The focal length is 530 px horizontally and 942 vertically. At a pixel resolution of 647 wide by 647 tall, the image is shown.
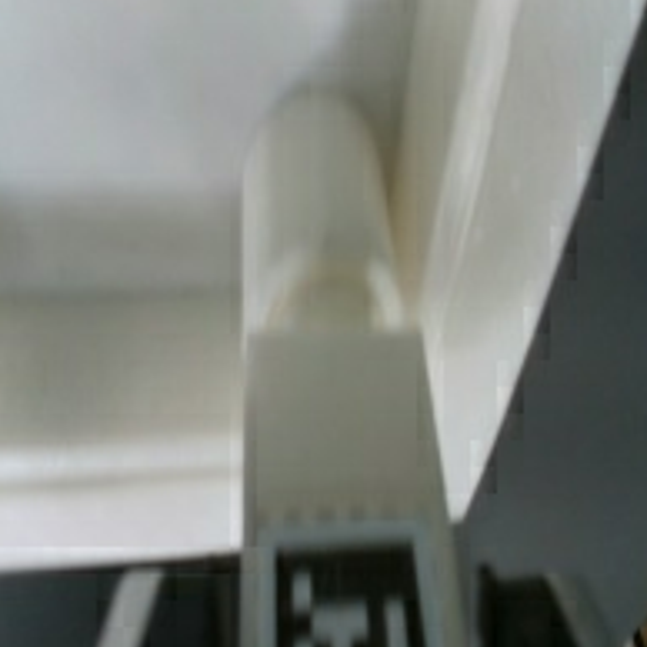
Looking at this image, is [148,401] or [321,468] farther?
[148,401]

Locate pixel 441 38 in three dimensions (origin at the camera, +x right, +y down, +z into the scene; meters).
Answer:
(0.021, -0.028, 0.094)

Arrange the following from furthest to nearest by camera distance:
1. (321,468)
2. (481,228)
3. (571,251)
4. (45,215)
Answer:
(571,251) > (45,215) > (481,228) > (321,468)

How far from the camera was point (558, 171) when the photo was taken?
96 mm

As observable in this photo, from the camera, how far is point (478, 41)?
0.08 m

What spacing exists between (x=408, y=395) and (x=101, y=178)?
0.07 metres

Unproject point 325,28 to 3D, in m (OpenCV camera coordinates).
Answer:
(0.000, -0.034, 0.108)

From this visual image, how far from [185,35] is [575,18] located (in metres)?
0.07

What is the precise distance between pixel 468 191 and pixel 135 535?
0.09m

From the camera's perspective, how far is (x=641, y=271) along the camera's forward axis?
0.15 meters

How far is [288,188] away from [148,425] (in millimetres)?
46

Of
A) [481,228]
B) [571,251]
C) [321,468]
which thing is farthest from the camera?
[571,251]

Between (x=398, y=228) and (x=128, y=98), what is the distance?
0.06 m

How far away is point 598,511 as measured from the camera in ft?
0.72

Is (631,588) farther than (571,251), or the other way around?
(631,588)

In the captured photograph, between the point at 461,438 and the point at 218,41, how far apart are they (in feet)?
0.26

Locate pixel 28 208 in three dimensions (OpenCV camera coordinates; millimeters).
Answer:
(-67, -15, 119)

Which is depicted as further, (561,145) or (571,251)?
(571,251)

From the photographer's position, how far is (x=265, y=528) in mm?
68

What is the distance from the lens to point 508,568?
0.750 ft

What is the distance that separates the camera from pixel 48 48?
10.3cm

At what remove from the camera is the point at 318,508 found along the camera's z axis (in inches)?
2.75

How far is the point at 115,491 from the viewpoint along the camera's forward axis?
0.12 metres
